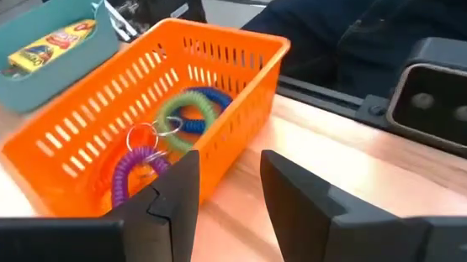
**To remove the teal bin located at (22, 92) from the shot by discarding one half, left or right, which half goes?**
left

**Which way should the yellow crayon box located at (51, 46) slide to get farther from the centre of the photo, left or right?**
left

